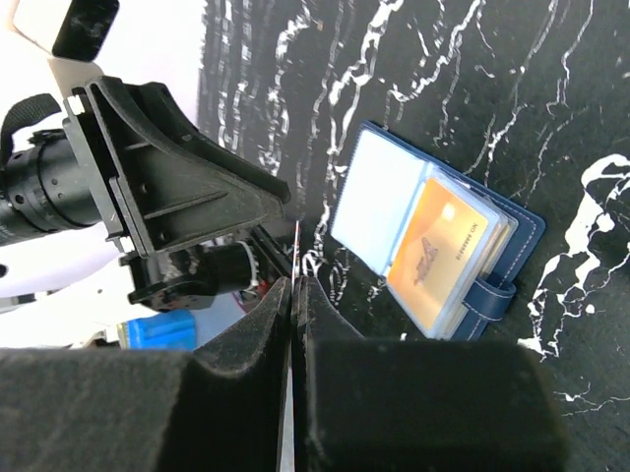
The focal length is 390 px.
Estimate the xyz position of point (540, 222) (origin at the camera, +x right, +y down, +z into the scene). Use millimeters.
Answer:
(118, -9, 202)

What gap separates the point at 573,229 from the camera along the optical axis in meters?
0.191

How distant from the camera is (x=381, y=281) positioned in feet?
1.027

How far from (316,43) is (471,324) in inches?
10.55

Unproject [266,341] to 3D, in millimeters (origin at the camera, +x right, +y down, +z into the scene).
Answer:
(-11, 22, 82)

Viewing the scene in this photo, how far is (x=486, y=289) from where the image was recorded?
0.710 ft

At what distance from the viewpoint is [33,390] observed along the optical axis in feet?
0.102

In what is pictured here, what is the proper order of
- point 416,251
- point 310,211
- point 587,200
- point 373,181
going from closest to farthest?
point 587,200 → point 416,251 → point 373,181 → point 310,211

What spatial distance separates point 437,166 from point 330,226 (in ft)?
0.448

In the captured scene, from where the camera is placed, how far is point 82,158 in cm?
20.9

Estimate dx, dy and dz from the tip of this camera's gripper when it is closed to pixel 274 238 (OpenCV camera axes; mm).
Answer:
(-41, -18, 313)

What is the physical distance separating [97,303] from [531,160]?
1.362 ft

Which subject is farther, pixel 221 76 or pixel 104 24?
pixel 221 76

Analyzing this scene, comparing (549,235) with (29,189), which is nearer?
(549,235)

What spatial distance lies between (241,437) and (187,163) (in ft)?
0.603

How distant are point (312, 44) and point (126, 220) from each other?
23.7 cm

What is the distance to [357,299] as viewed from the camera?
342 millimetres

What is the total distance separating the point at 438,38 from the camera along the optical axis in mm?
240

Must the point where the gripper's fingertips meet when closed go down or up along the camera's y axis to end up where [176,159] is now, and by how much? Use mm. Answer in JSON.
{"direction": "up", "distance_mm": 62}

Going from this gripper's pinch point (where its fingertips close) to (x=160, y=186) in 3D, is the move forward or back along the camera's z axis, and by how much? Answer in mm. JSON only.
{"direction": "forward", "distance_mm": 70}

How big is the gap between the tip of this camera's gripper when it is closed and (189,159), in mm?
109

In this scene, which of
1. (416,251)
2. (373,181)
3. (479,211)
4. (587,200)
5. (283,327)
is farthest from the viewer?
(373,181)

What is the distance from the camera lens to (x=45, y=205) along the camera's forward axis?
232mm

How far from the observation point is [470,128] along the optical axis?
230 millimetres

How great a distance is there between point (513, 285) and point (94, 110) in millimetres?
244

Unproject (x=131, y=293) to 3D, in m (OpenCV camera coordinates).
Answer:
(-0.193, 0.056, 0.404)
